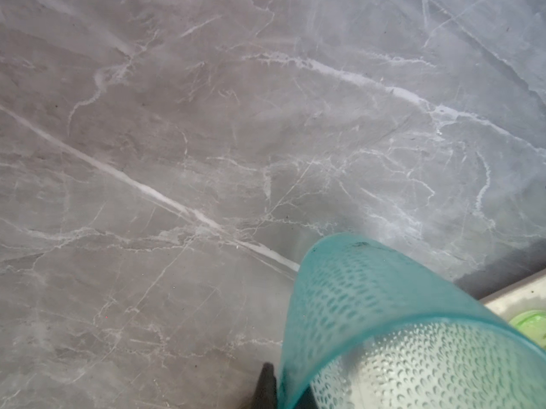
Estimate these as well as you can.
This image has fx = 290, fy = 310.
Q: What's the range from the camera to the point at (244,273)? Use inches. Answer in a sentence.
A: The camera sees the point at (244,273) at a depth of 7.7 inches.
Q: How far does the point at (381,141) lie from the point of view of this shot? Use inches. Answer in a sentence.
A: Along the camera's viewing axis, the point at (381,141) is 7.5 inches out.
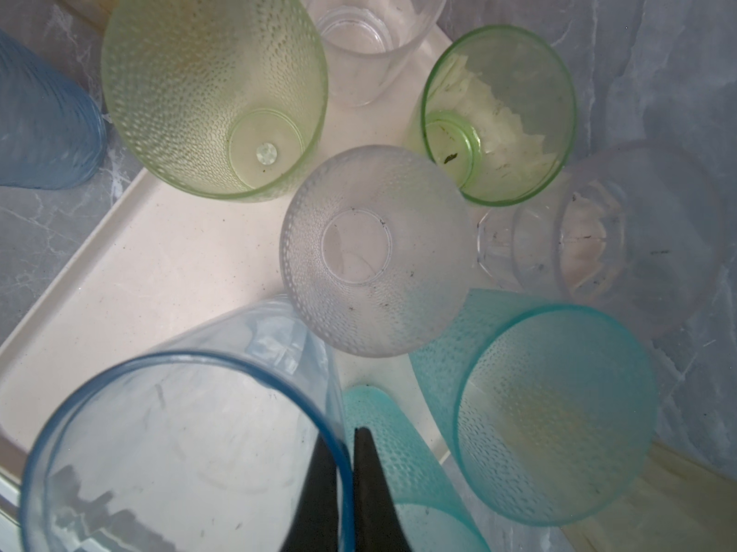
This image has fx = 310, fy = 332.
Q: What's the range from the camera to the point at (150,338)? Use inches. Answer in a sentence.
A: The camera sees the point at (150,338) at a depth of 8.0 inches.
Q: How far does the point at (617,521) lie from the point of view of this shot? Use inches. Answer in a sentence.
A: Along the camera's viewing axis, the point at (617,521) is 5.9 inches out.
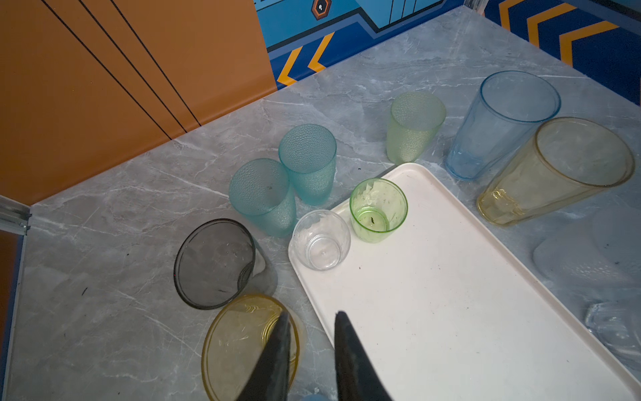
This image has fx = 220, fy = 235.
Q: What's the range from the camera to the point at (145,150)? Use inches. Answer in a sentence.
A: The camera sees the point at (145,150) at a depth of 20.4 inches.
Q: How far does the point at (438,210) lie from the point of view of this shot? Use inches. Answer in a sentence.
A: Along the camera's viewing axis, the point at (438,210) is 14.3 inches out.
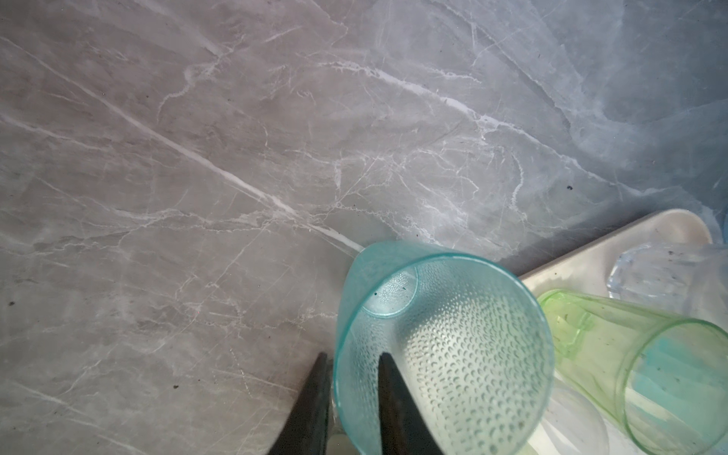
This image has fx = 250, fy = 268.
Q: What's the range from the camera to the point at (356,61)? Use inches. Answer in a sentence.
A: The camera sees the point at (356,61) at a depth of 7.6 inches.
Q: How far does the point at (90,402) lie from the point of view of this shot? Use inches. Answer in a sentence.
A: Along the camera's viewing axis, the point at (90,402) is 7.5 inches out.
